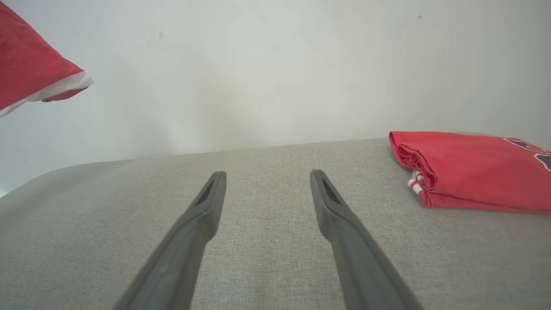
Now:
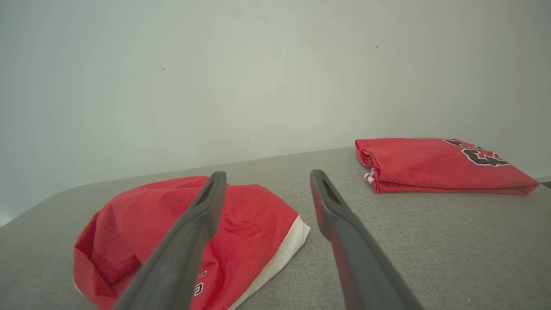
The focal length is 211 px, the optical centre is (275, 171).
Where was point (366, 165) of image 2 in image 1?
[406, 166]
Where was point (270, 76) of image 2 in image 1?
[286, 48]
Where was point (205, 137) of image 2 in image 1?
[207, 118]
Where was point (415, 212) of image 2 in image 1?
[482, 240]
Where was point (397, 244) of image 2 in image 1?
[464, 292]
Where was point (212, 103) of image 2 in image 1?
[216, 79]
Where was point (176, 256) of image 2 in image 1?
on the gripper
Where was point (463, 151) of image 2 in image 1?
[536, 157]
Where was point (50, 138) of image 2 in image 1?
[39, 112]
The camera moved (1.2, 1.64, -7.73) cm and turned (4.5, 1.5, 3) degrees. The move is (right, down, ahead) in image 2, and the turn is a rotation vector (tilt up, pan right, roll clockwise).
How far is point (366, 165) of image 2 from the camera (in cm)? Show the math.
Same point in image 1: (406, 166)
Lens distortion: small
With the camera's turn undone = (406, 166) rotated by (-4.5, -1.5, -3) degrees = (398, 176)
Shift in x = 398 - 366 = 32 px
Pixels from centre = 398 - 275 = 123 px
Depth = (focal length * move right - pixels from centre * move ahead) / shift = (211 * 1.2 - 123 * (-7.73)) / 32 = (253.2 - (-950.79)) / 32 = 1203.99 / 32 = 37.6 cm
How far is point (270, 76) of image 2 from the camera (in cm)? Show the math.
Same point in image 1: (286, 48)
Lens distortion: small
With the camera's turn undone = (286, 48) rotated by (-4.5, -1.5, -3) degrees = (274, 69)
Shift in y = 69 - 76 = -7 px, too small to triangulate
Depth ~ 56.8 cm
